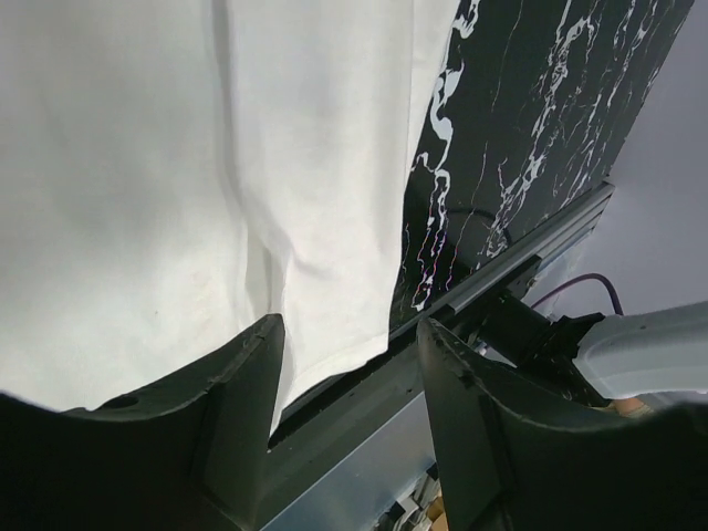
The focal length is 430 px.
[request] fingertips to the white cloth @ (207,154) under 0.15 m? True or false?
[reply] true
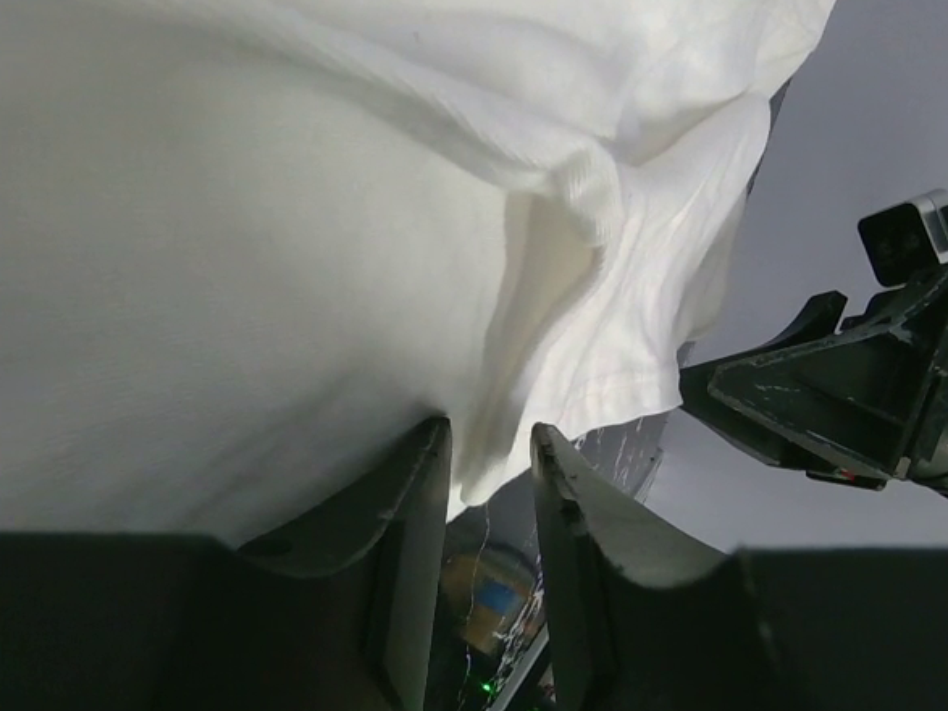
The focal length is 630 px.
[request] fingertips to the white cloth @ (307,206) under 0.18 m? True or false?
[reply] true
